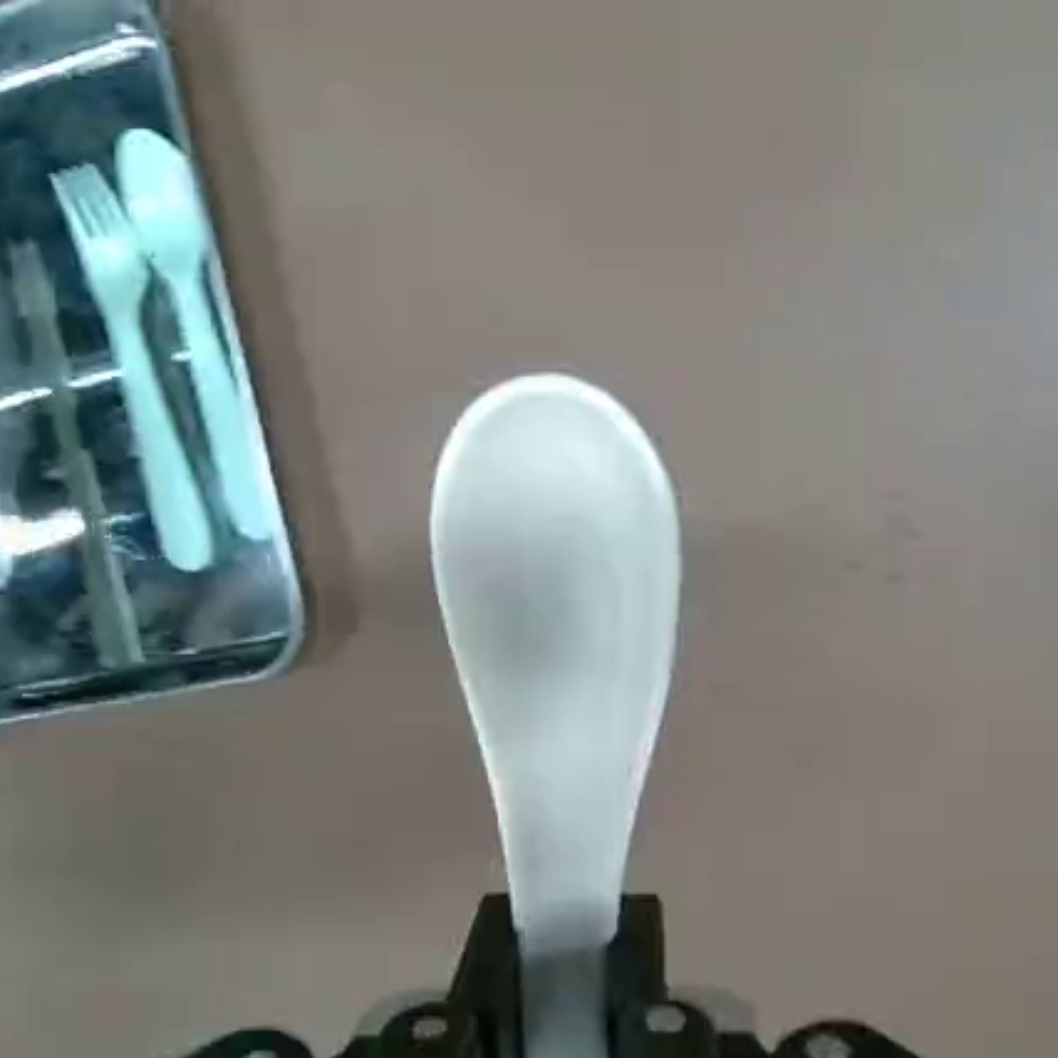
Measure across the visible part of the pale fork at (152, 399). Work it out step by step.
True size ~ 16.5 cm
Edge pixels: (83, 168), (203, 569)
Apparent size = sqrt((203 - 83)**2 + (569 - 168)**2) = 419 px
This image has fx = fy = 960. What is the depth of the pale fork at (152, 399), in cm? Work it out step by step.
Depth = focal length * true size / apparent size = 960 * 16.5 / 419 = 37.8 cm
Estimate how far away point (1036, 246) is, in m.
0.319
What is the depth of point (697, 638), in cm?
36.5
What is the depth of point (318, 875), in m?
0.416
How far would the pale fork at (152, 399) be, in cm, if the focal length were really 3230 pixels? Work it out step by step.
Depth = focal length * true size / apparent size = 3230 * 16.5 / 419 = 127.2 cm
